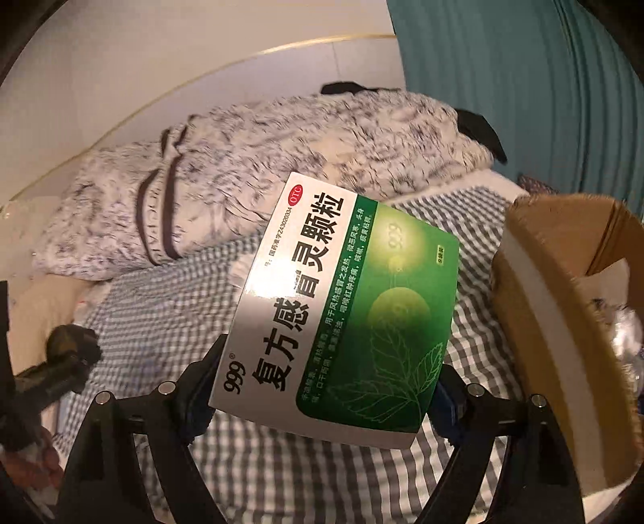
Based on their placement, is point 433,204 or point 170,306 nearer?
point 170,306

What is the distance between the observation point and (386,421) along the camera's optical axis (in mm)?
75

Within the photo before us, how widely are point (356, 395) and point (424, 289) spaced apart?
1.84 inches

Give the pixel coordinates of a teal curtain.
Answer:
[523, 100]

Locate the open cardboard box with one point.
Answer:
(564, 322)

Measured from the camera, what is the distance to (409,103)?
612mm

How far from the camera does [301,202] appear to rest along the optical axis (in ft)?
0.310

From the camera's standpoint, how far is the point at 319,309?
83 mm

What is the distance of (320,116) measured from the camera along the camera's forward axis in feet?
2.028

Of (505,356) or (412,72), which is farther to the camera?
(412,72)

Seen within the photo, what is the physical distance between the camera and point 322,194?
0.096 metres

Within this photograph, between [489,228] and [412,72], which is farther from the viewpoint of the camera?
[412,72]

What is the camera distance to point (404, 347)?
0.083m

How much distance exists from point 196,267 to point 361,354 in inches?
19.64

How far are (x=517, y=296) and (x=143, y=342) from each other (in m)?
0.554

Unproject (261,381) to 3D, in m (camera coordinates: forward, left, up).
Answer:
(0.076, 0.020, -0.037)

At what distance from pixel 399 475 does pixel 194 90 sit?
1.529m

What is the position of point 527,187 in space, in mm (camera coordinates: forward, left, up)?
(1260, -1485, 601)

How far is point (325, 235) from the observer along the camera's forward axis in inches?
3.60
